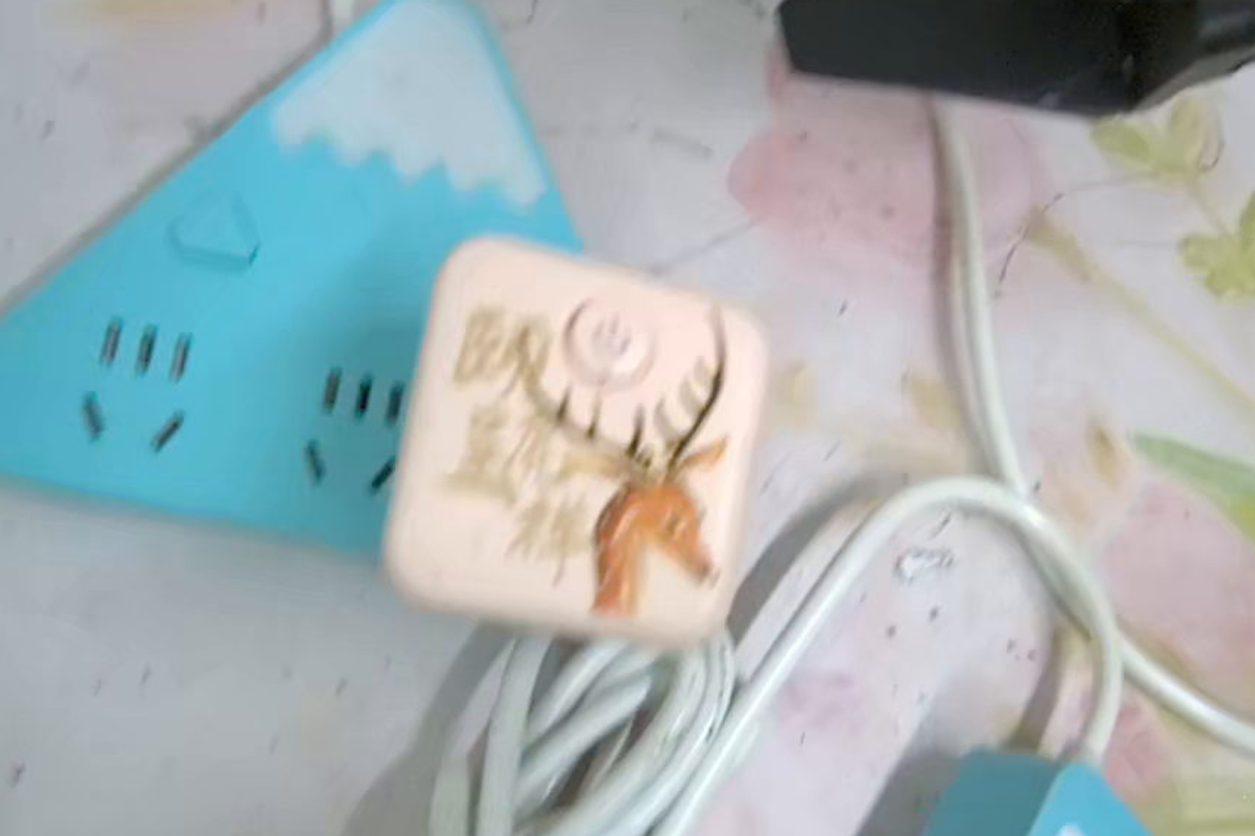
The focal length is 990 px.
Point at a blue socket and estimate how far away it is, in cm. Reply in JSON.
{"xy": [237, 346], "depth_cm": 20.2}
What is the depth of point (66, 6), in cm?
25.1
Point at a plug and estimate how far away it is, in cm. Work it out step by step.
Position in the image: (579, 435)
Edges: (545, 630), (615, 268)
Size in pixels = √((615 − 545)² + (630 − 268)²) = 369 px
Physical size ≈ 5.5 cm
Depth = focal length × physical size / size in pixels = 990 × 5.5 / 369 = 14.8 cm
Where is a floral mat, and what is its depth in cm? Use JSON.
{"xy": [847, 175], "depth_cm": 30.7}
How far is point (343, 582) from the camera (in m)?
0.231
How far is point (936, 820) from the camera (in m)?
0.239
